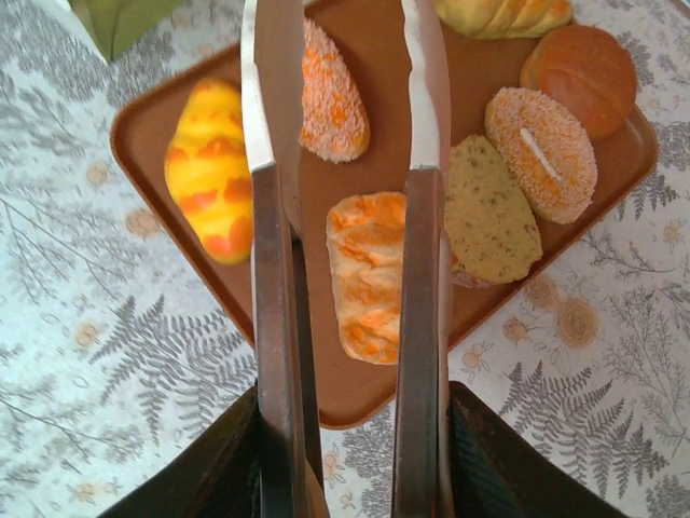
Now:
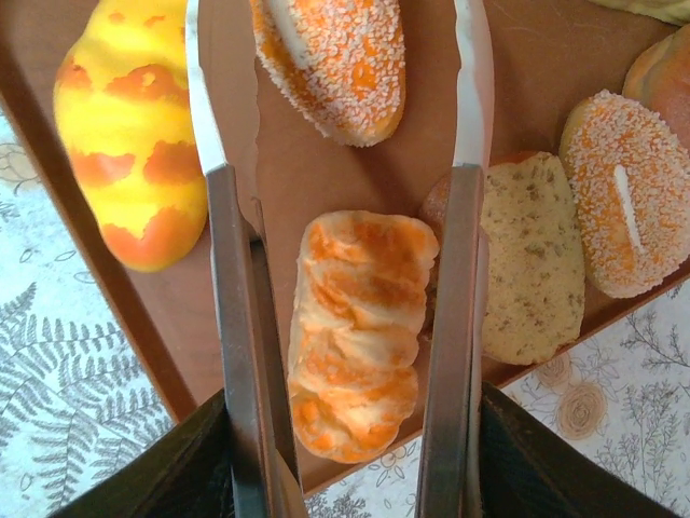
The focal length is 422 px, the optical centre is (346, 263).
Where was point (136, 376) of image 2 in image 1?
[236, 347]
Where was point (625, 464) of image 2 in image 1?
[633, 362]
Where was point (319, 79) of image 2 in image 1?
[312, 123]
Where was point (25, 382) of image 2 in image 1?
[166, 363]
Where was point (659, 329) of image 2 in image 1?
[618, 246]
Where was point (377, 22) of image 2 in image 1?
[338, 81]
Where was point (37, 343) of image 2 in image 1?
[169, 334]
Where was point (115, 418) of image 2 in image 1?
[227, 380]
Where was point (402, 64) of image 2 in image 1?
[360, 101]
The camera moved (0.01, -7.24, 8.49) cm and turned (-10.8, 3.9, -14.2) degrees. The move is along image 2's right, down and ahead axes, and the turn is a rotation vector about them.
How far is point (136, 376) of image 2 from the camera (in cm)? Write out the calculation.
In image 1: (236, 347)
Lens distortion: small
Corrected for the turn = (236, 347) rotated by (10.8, -3.9, 14.2) degrees = (199, 235)
Disparity in y = 235 − 376 = -141 px
Pixels from centre = 235 − 263 = -28 px
Depth = (focal length × move down − pixels from centre × move ahead) / disparity = (422 × (-7.24) − (-28) × 8.49) / (-141) = (-3055.28 − (-237.72)) / (-141) = -2817.56 / (-141) = 20.0 cm
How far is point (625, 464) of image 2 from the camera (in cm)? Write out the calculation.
In image 1: (633, 362)
Lens distortion: small
Corrected for the turn = (633, 362) rotated by (10.8, -3.9, 14.2) degrees = (562, 337)
Disparity in y = 337 − 464 = -127 px
Pixels from centre = 337 − 263 = 74 px
Depth = (focal length × move down − pixels from centre × move ahead) / disparity = (422 × (-7.24) − 74 × 8.49) / (-127) = (-3055.28 − 628.26) / (-127) = -3683.54 / (-127) = 29.0 cm
